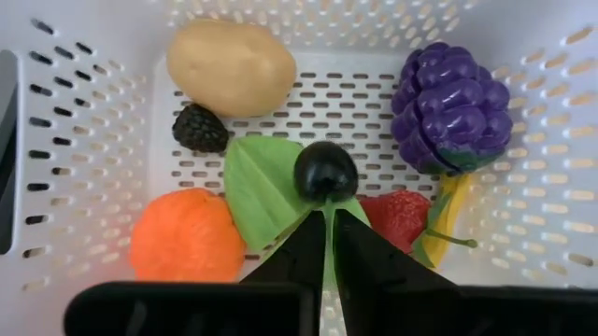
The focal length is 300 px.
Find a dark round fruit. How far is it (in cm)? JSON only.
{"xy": [325, 195], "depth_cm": 10.9}
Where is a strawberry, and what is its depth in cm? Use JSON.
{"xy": [397, 217], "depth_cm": 13.9}
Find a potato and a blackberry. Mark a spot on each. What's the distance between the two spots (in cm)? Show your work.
Potato: at (232, 68), depth ≈ 12.5 cm
Blackberry: at (199, 128), depth ≈ 14.3 cm
Offset in the image plane ≈ 3.0 cm
Depth offset = 14.3 - 12.5 = 1.8 cm
Straight-line distance = sqrt(offset in the image plane^2 + depth offset^2) = sqrt(3.0^2 + 1.8^2) = 3.5 cm
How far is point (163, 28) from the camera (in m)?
0.14
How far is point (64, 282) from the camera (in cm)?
10.6
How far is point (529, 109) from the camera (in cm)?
12.3
